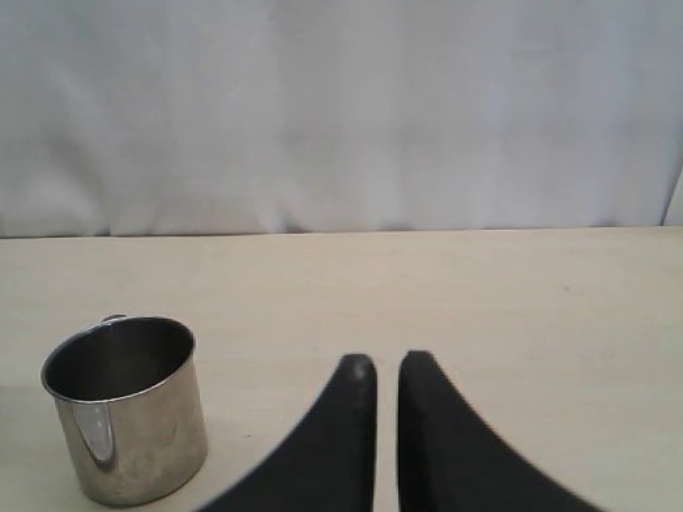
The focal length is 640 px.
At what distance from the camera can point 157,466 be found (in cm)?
37.5

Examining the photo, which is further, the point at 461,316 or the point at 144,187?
the point at 144,187

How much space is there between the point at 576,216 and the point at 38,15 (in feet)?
1.931

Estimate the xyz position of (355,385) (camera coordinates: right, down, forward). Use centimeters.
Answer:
(0.2, 2.0, 10.0)

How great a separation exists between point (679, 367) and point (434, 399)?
0.464 metres

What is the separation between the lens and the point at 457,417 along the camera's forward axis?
90 millimetres

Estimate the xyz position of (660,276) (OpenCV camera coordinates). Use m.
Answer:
(0.308, 0.020, 0.616)

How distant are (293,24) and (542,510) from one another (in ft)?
2.020

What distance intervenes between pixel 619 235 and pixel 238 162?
0.424 meters

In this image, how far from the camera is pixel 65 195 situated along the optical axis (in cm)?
71.8

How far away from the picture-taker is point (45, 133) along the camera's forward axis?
68.4 cm

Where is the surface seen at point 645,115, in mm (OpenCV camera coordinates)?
(316, -146, 661)

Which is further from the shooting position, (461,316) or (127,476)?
(461,316)

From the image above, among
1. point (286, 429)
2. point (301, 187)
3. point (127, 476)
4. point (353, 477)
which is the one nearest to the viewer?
point (353, 477)

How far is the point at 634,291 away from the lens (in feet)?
1.934

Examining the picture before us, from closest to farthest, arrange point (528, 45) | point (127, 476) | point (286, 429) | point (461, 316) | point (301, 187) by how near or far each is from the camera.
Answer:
point (127, 476) → point (286, 429) → point (461, 316) → point (528, 45) → point (301, 187)

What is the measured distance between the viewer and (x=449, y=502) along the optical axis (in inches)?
2.66

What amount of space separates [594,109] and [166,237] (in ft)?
1.586

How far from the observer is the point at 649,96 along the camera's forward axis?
25.64 inches

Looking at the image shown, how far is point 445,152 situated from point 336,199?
0.130 meters

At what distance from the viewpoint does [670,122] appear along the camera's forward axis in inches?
26.13

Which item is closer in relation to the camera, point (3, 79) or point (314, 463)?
point (314, 463)

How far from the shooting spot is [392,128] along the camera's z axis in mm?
672
